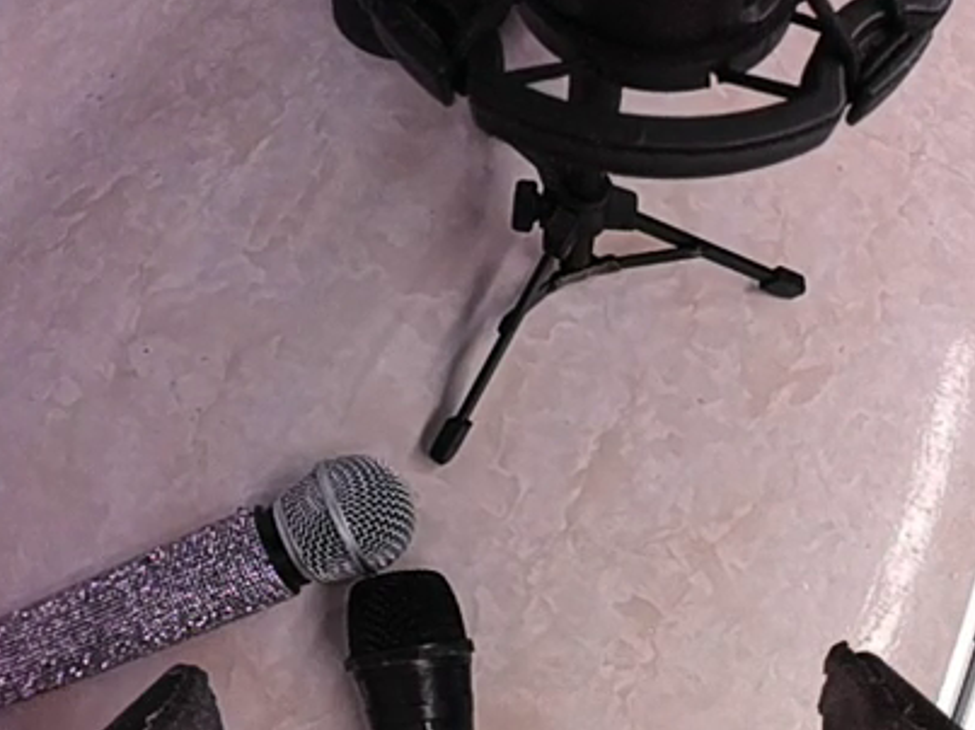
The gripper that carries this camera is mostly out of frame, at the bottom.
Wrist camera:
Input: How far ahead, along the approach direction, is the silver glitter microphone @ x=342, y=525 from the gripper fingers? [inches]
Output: 7.0 inches
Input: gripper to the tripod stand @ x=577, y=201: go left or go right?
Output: right
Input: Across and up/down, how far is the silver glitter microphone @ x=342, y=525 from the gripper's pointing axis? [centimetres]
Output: left 6.5 centimetres, then down 13.0 centimetres
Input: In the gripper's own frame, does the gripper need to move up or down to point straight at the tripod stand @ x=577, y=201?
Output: down
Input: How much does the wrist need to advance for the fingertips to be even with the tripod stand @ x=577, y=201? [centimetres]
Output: 25.7 centimetres
